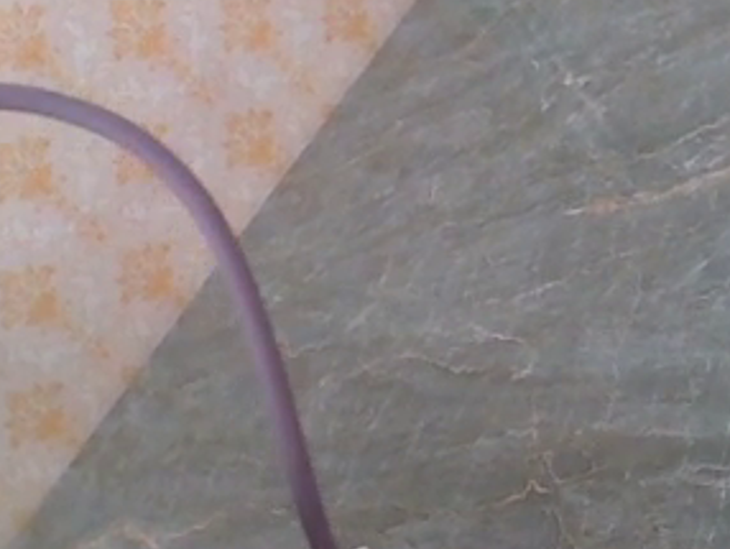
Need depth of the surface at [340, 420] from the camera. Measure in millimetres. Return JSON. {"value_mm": 537}
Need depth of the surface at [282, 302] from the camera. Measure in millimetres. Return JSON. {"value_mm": 680}
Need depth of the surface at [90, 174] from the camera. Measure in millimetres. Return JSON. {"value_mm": 783}
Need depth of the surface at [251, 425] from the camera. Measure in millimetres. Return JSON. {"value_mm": 599}
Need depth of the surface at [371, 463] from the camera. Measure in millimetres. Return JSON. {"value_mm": 494}
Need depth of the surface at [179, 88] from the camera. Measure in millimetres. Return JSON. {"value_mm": 816}
